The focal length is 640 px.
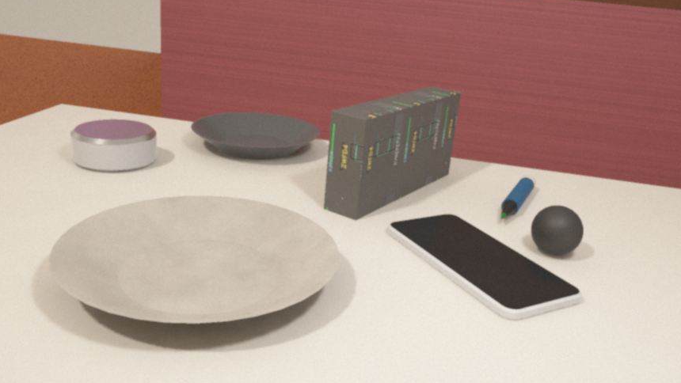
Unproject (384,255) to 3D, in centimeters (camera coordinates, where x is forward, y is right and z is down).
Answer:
(52.5, 3.6, 5.2)

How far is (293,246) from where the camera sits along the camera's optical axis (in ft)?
1.63

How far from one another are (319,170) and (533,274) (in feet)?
0.94

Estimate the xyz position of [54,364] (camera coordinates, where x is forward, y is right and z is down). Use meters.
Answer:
(0.360, -0.160, 0.097)

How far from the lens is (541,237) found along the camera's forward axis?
53.7cm

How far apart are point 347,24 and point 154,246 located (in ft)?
2.28

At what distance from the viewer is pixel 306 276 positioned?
0.45m

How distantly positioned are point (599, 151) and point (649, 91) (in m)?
0.12

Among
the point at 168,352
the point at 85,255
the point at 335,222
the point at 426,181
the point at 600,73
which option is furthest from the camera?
the point at 600,73

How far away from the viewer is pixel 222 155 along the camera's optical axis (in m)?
0.73

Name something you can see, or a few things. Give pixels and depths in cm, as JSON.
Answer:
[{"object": "plate", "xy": [194, 259], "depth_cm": 48.2}, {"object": "marker", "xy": [518, 195], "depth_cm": 63.8}, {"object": "phone", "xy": [485, 266], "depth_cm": 50.3}]

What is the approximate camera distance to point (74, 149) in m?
0.65

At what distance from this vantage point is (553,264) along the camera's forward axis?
21.05 inches

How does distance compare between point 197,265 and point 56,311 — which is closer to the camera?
point 56,311

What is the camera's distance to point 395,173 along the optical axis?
0.62 meters

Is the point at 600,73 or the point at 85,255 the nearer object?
the point at 85,255

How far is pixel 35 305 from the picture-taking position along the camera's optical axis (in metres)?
0.41

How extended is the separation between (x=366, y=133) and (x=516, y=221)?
0.18 metres
